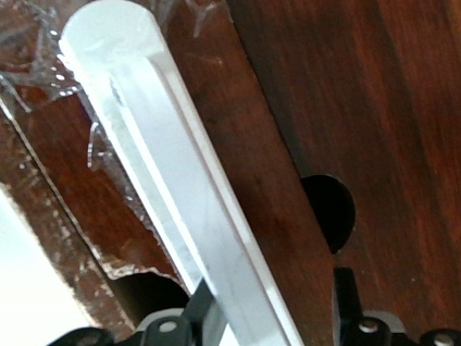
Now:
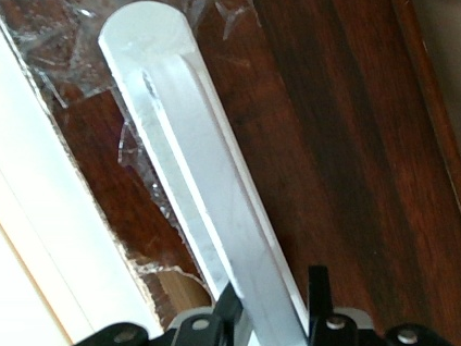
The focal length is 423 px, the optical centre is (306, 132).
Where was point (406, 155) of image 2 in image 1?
[448, 157]
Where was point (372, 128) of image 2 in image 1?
[410, 126]
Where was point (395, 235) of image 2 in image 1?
[435, 256]
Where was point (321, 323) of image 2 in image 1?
on the gripper
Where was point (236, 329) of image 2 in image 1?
on the gripper
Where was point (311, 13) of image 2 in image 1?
out of view
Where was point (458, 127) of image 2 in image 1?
out of view
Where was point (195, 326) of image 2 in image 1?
on the gripper
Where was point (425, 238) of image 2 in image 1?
out of view
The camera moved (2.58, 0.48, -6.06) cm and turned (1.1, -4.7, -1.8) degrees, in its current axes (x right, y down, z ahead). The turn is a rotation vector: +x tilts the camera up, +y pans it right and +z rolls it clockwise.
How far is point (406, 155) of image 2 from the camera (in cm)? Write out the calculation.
Same point in image 1: (448, 157)
Lens distortion: small
Without the rotation = (448, 157) rotated by (-1.1, 4.7, 1.8) degrees = (487, 171)
Parallax in x = 487 - 406 = 81 px
Pixels from centre = 487 - 306 = 181 px
Depth = (focal length × move right - pixels from centre × move ahead) / parallax = (423 × 2.58 - 181 × (-6.06)) / 81 = (1091.34 - (-1096.86)) / 81 = 2188.2 / 81 = 27.0 cm
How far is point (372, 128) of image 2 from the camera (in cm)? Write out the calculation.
Same point in image 1: (410, 126)
Lens distortion: small
Without the rotation = (410, 126) rotated by (-1.1, 4.7, 1.8) degrees = (448, 138)
Parallax in x = 448 - 372 = 76 px
Pixels from centre = 448 - 306 = 142 px
Depth = (focal length × move right - pixels from centre × move ahead) / parallax = (423 × 2.58 - 142 × (-6.06)) / 76 = (1091.34 - (-860.52)) / 76 = 1951.86 / 76 = 25.7 cm
